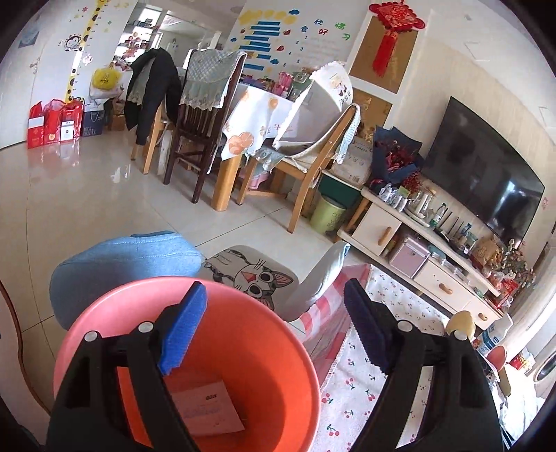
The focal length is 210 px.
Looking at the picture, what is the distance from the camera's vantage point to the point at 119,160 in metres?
1.438

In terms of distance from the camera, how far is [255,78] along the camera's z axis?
1.736 metres

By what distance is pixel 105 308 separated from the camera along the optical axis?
0.133 metres

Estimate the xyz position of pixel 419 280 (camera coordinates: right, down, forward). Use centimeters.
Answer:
(100.0, 36.4, 118.7)

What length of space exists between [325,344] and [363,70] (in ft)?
5.978

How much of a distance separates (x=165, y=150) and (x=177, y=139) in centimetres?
23.0

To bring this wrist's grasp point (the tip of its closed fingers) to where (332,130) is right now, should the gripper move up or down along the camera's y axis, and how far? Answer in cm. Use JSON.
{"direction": "up", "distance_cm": 56.8}

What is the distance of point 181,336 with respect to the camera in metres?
0.076

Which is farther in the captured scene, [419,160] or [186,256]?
[419,160]

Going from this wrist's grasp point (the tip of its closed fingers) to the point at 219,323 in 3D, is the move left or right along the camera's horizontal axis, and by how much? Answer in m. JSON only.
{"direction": "left", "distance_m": 0.058}

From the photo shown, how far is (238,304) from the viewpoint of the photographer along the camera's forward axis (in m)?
0.200

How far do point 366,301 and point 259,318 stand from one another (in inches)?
5.15

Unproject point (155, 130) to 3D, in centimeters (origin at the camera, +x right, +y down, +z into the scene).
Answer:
(-82.9, -67.6, 121.0)

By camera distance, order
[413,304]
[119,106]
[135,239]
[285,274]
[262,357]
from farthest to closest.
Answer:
1. [119,106]
2. [285,274]
3. [413,304]
4. [135,239]
5. [262,357]

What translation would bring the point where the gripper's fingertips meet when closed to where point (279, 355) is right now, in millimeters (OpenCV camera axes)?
(5, 89, 49)

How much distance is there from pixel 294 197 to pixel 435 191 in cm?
117.6

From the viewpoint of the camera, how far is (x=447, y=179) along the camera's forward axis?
114.9cm

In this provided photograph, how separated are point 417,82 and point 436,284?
1.499 metres

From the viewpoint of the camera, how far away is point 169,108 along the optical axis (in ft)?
3.772

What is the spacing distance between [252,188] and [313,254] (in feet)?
2.457

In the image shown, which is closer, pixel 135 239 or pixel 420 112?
pixel 135 239

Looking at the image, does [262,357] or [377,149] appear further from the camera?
[377,149]

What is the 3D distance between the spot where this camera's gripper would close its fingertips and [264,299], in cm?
40.8

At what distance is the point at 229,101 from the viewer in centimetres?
92.0

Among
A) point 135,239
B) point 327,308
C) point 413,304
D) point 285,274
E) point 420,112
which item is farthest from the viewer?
point 420,112

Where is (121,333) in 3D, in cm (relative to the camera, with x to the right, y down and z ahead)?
(-14.6, 10.1, 14.5)

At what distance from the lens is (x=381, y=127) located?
52.33 inches
